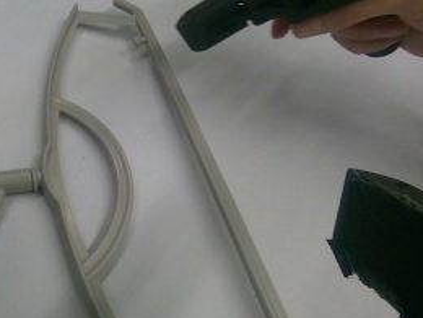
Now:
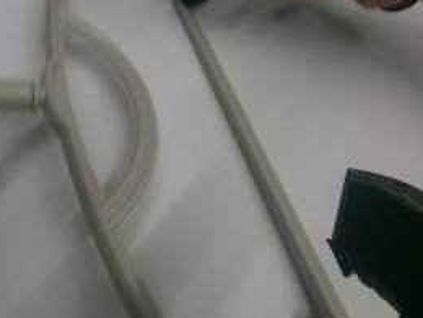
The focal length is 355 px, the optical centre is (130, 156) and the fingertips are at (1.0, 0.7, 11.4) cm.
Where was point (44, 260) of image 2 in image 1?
[38, 310]
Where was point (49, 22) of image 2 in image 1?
[45, 114]
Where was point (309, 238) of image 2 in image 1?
[264, 265]
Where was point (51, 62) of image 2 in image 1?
[46, 149]
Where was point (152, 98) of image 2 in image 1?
[131, 162]
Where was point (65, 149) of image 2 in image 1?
[57, 219]
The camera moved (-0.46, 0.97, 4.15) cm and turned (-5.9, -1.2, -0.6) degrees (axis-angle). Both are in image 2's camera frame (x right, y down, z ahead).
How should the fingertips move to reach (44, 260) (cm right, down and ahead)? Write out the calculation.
Same point in image 1: (38, 310)
Lens distortion: small
Corrected for the turn = (38, 310) rotated by (5.9, 1.2, 0.6) degrees = (48, 267)
Disparity in y = 267 − 260 = 7 px, too small to triangulate
Depth by eye ≈ 13.6 cm
Right of the camera = (x − centre x) × depth ÷ focal length = (44 − 130) × 13.6 ÷ 355 = -3.3 cm
Down from the camera = (y − centre y) × depth ÷ focal length = (260 − 156) × 13.6 ÷ 355 = 4.0 cm
From the fingertips = (right, down, depth) − fingertips = (-3.3, 4.0, 13.6) − (1.0, 0.7, 11.4) = (-4.3, 3.3, 2.2) cm
Between the fingers? no
